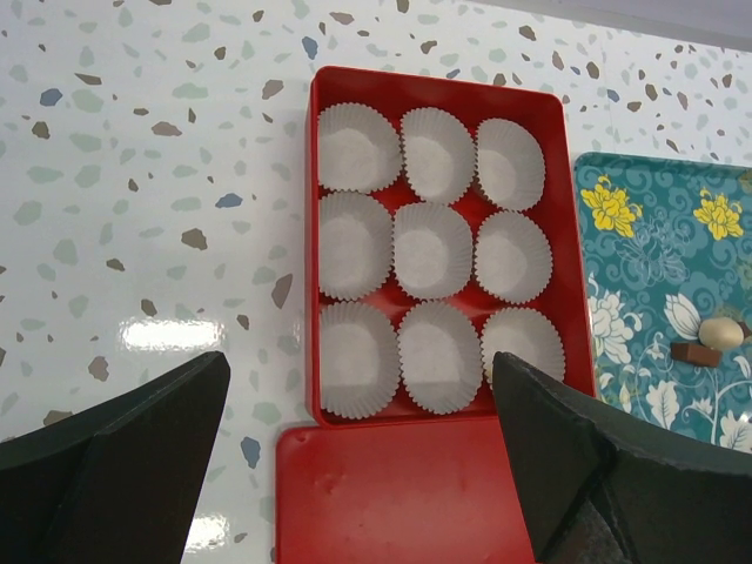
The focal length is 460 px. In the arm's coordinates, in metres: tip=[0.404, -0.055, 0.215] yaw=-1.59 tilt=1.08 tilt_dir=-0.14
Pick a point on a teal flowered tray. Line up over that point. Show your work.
Teal flowered tray: pixel (664, 223)
Spot straight below the gripper: (316, 374)
Gap right in the image ≈ 0.336 m
Gap up in the image ≈ 0.147 m
Image right, in the arm's axes = (cos(yaw), sin(yaw)) = (cos(-1.59), sin(-1.59)) = (-0.019, -1.000)
Image up, in the arm's axes = (-sin(yaw), cos(yaw)) = (1.000, -0.019)
Move = gap right × image right + gap up × image up = 0.336 × (-0.019, -1.000) + 0.147 × (1.000, -0.019) = (0.141, -0.339) m
Goal = tip + move = (0.404, -0.055) + (0.141, -0.339) = (0.545, -0.394) m
Length of the move = √(0.141² + (-0.339)²) = 0.367 m
Already lined up (within 0.02 m)? 0.367 ≥ 0.02, so no
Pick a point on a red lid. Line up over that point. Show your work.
Red lid: pixel (416, 492)
Spot straight below the gripper: (316, 374)
Gap right in the image ≈ 0.083 m
Gap up in the image ≈ -0.084 m
Image right, in the arm's axes = (cos(yaw), sin(yaw)) = (cos(-1.59), sin(-1.59)) = (-0.019, -1.000)
Image up, in the arm's axes = (-sin(yaw), cos(yaw)) = (1.000, -0.019)
Move = gap right × image right + gap up × image up = 0.083 × (-0.019, -1.000) + (-0.084) × (1.000, -0.019) = (-0.086, -0.081) m
Goal = tip + move = (0.404, -0.055) + (-0.086, -0.081) = (0.318, -0.136) m
Length of the move = √((-0.086)² + (-0.081)²) = 0.118 m
Already lined up (within 0.02 m)? 0.118 ≥ 0.02, so no
